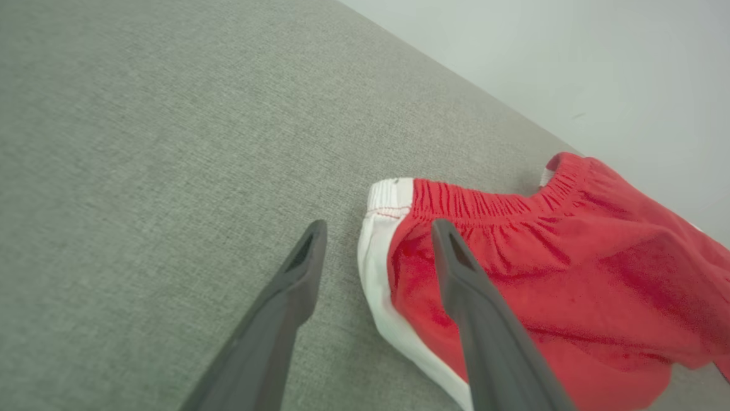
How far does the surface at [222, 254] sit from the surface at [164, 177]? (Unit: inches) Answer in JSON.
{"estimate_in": 1.8}
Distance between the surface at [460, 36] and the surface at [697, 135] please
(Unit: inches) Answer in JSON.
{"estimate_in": 16.9}
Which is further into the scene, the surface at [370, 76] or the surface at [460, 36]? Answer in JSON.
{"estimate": "surface at [460, 36]"}
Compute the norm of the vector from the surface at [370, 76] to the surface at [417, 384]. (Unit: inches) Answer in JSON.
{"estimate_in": 8.7}
